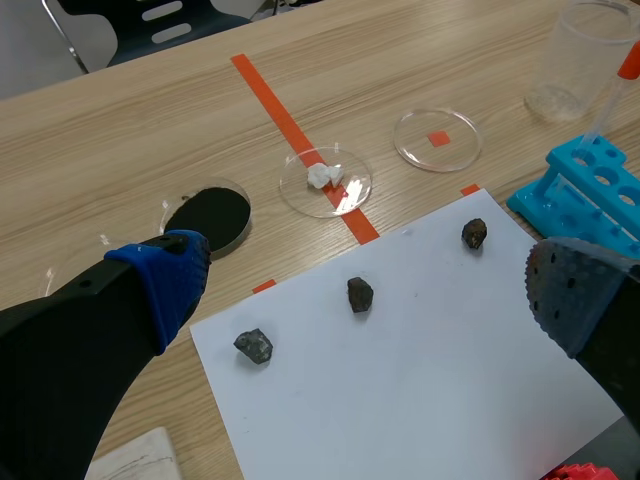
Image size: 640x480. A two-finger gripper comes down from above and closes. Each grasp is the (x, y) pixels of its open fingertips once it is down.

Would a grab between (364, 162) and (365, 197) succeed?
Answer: No

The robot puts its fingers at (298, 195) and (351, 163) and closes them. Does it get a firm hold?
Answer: Yes

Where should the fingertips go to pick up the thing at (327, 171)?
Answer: [[325, 197], [326, 162]]

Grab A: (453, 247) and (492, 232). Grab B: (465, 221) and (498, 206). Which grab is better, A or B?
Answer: A

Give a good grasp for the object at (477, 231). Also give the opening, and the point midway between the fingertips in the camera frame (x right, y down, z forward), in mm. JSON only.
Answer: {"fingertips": [[454, 246], [489, 231]], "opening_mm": 37, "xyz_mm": [131, -8, 345]}

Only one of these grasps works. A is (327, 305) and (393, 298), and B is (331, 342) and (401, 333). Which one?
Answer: A

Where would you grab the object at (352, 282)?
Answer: [[334, 299], [385, 295]]

